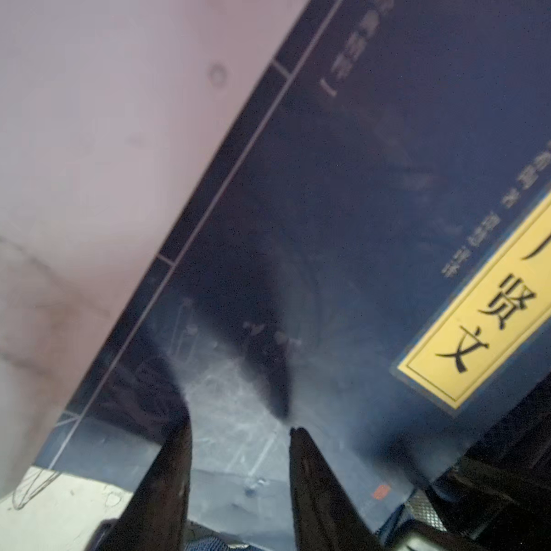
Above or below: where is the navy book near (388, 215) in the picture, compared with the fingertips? above
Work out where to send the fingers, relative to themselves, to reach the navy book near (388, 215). right: 3.8 centimetres, up: 6.4 centimetres, forward: 1.3 centimetres
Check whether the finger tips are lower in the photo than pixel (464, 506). no
